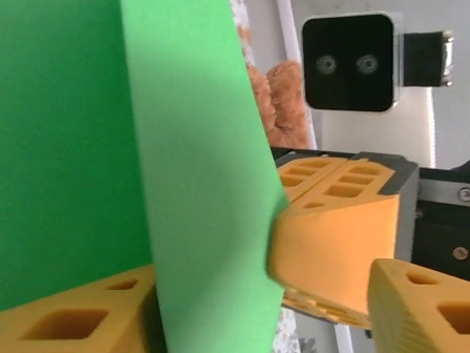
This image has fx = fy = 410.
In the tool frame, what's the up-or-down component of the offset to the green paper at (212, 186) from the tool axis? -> 2.5 centimetres up
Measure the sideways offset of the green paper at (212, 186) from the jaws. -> 1.2 centimetres left
